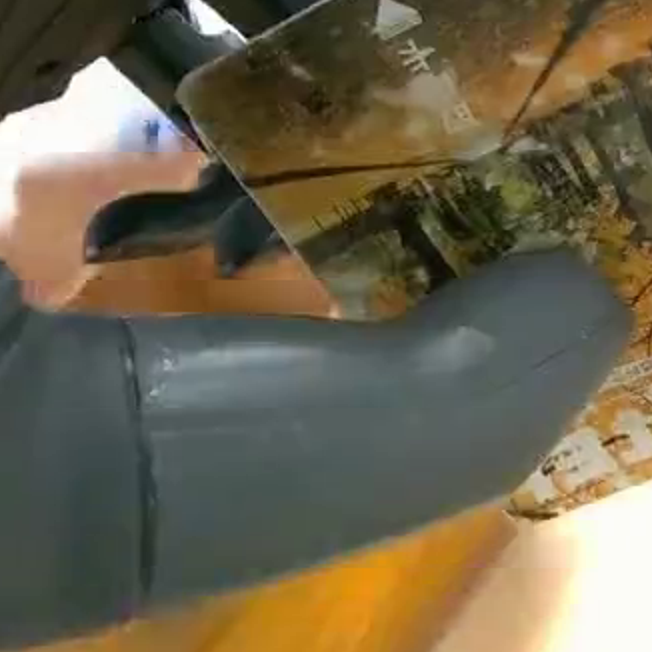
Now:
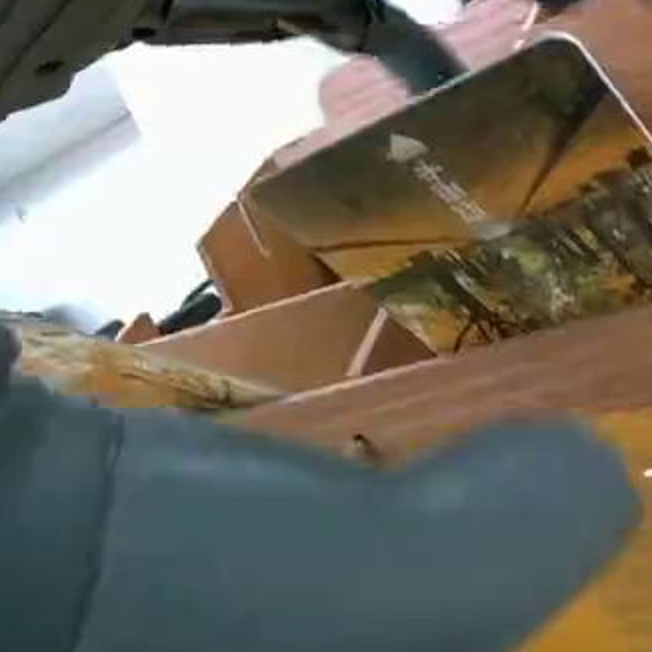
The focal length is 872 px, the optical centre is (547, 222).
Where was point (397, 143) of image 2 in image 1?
moved
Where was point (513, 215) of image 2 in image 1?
moved
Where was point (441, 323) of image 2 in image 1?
moved
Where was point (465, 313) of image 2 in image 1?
moved
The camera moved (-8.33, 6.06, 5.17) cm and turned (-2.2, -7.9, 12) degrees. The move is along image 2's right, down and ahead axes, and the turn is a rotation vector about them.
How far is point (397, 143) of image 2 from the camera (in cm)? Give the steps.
In image 1: it moved, so can't triangulate
Depth by eye ≈ 10.9 cm
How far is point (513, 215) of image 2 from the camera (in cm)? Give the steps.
In image 1: it moved, so can't triangulate
Depth by eye ≈ 11.7 cm
